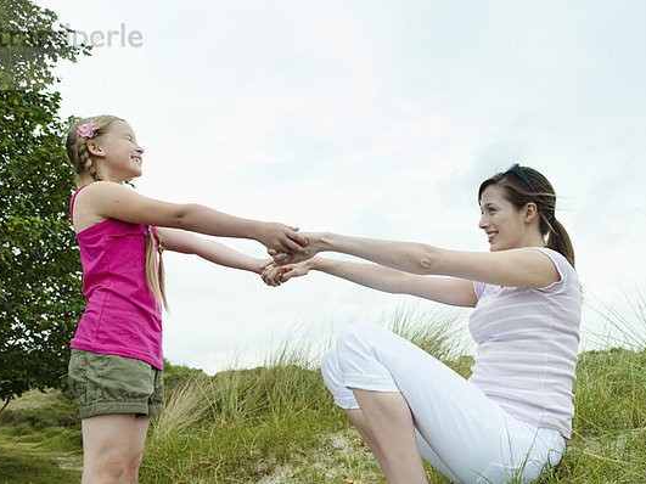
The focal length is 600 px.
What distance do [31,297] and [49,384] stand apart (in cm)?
108

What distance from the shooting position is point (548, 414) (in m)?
2.44

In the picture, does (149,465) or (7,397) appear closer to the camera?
(149,465)

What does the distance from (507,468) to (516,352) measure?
466 mm

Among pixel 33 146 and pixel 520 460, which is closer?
pixel 520 460

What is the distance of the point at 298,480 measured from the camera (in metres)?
4.44

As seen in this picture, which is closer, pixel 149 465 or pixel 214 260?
pixel 214 260

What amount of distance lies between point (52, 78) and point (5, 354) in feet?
11.4

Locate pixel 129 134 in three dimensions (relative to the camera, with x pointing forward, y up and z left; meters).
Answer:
(2.99, 0.53, 0.96)

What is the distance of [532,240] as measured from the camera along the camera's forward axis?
109 inches

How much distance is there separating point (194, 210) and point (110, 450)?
1.03m

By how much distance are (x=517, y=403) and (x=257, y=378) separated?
4516 millimetres

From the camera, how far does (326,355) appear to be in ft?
8.91

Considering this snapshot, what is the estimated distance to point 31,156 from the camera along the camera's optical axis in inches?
283

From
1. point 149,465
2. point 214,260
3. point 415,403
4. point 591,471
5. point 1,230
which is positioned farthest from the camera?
point 1,230

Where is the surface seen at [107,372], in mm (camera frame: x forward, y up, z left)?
(2448, -531, 874)

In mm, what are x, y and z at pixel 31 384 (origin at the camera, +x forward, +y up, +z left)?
(7542, -1787, 3648)

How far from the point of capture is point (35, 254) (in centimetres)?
712

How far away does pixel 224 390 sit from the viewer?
6530 millimetres

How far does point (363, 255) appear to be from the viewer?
8.27 ft

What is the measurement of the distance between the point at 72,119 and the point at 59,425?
500 cm

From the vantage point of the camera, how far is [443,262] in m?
2.40

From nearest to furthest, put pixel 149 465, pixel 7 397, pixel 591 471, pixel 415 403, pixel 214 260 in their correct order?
1. pixel 415 403
2. pixel 591 471
3. pixel 214 260
4. pixel 149 465
5. pixel 7 397
